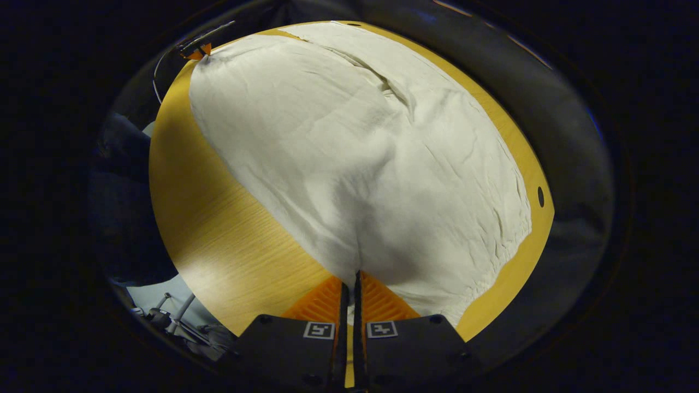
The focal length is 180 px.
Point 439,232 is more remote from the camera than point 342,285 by 33 mm.
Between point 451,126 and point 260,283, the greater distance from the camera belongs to point 451,126.
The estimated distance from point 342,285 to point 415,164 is 139 mm.
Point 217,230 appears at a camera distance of 133 mm.
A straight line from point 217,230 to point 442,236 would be 222 mm long.
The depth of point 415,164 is 159 mm.
